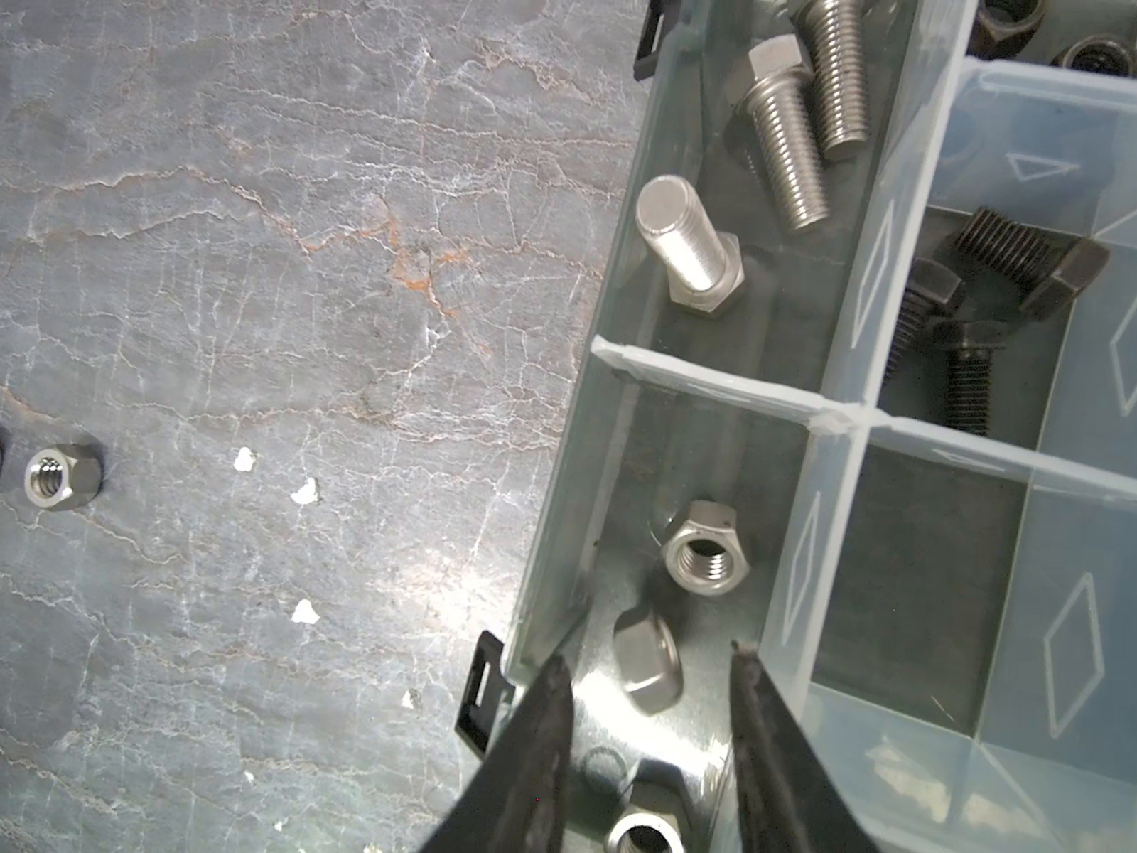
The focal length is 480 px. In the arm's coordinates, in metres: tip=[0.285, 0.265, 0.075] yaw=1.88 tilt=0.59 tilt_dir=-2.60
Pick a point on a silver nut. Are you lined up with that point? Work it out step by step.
Silver nut: at (647, 669)
Where the gripper would land: (673, 604)
Offset right in the picture ≈ -0.008 m
Offset up in the picture ≈ -0.017 m
Picture right, in the arm's axes = (cos(yaw), sin(yaw)) = (cos(1.88), sin(1.88)) = (-0.304, 0.953)
Picture up, in the arm's axes = (-sin(yaw), cos(yaw)) = (-0.953, -0.304)
Move = offset right * picture right + offset up * picture up = -0.008 * (-0.304, 0.953) + (-0.017) * (-0.953, -0.304) = (0.019, -0.002) m
Target = tip + move = (0.285, 0.265) + (0.019, -0.002) = (0.304, 0.263) m
Length of the move = sqrt(0.019^2 + (-0.002)^2) = 0.019 m
Lined up (within 0.02 m)? 0.019 < 0.02, so yes
